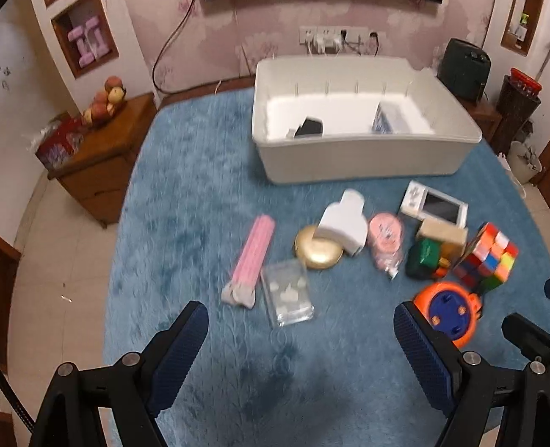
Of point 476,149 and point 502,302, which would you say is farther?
point 476,149

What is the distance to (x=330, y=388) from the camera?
0.211m

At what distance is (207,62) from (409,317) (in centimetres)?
131.2

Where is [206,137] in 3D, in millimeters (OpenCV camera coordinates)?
(-121, -150, 424)

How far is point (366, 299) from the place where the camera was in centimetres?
25.4

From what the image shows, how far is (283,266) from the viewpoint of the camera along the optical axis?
0.878 feet

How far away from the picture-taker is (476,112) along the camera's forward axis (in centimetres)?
89.9

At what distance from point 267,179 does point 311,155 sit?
0.273 ft

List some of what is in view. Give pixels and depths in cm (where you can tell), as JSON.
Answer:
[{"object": "blue plush cloth", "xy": [196, 187], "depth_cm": 36.3}, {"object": "clear plastic case", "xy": [288, 292]}]

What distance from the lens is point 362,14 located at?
0.862 m

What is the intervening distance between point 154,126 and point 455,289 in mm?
571

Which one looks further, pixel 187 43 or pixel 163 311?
pixel 187 43

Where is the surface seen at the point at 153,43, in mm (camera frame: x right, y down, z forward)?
(-587, -834, 899)

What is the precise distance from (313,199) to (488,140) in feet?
4.588

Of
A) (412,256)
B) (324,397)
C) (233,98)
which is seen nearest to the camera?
(324,397)

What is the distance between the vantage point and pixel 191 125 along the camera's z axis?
450 millimetres

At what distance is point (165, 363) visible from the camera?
7.1cm

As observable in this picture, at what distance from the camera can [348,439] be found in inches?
7.01
